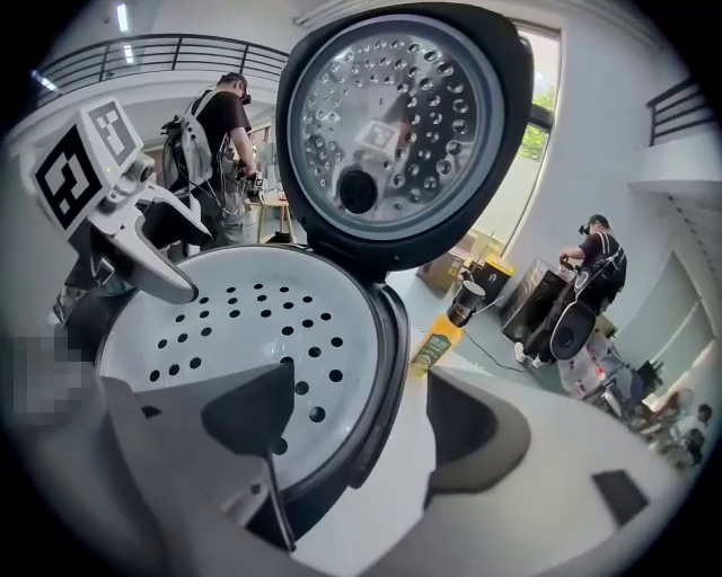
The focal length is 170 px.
Question: How far away does the spot at (476, 326) sit from the point where this was shot, in millimetres?
Answer: I'd estimate 1575 mm.

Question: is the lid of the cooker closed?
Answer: no, it's open

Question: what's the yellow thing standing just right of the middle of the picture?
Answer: it's a bottle of yellow liquid with a dark cap.

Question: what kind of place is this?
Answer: a big indoor room with white walls and railings up high

Question: Which is the more distant of the spot at (498, 357) and the spot at (239, 289)?
Answer: It would be the spot at (498, 357).

